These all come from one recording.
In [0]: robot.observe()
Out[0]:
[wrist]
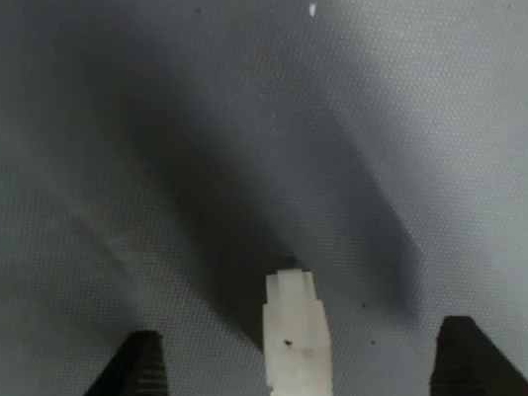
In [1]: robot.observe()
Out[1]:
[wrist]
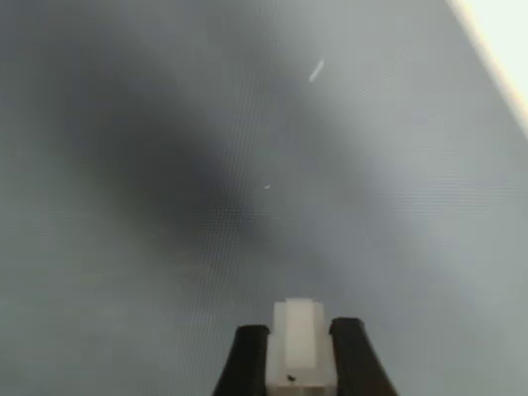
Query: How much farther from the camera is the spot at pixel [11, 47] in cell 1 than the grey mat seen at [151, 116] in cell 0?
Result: 35 millimetres
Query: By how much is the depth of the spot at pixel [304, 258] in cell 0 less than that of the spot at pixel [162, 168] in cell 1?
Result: 33 millimetres
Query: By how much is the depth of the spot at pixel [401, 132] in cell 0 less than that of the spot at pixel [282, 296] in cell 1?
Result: 58 millimetres
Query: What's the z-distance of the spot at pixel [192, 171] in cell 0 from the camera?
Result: ~120 millimetres
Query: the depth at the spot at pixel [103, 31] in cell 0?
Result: ~109 millimetres
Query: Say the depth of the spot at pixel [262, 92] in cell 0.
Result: ~114 millimetres
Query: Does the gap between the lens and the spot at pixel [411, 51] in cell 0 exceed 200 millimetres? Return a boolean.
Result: false
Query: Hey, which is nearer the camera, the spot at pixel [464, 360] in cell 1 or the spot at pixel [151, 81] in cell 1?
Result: the spot at pixel [151, 81] in cell 1
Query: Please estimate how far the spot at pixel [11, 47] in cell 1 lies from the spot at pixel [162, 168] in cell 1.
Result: ~47 millimetres
